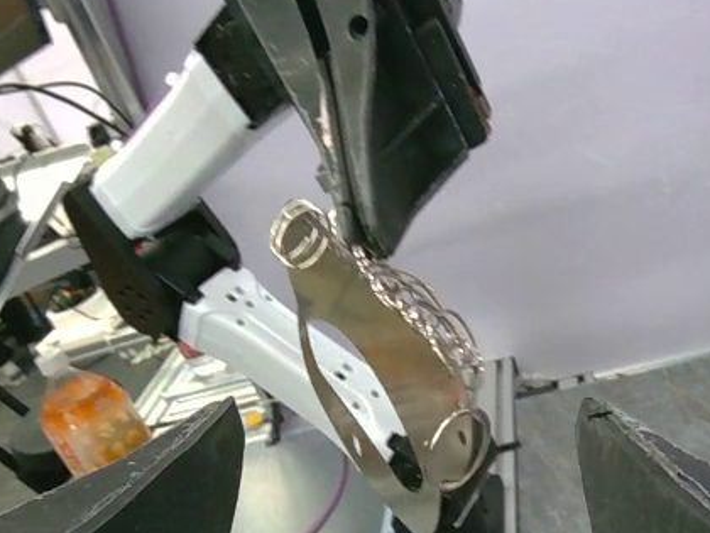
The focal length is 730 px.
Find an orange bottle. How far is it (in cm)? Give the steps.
Position in the image: (93, 423)
Edge pixels: (44, 432), (115, 384)
Size in pixels = √((115 - 44)² + (432 - 384)²) = 86 px
Physical size ≈ 9.0 cm
Distance = focal length · physical size / size in pixels = 730 · 9.0 / 86 = 76.4 cm
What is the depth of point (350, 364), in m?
0.55
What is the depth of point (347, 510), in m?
0.73
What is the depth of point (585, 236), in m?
0.80
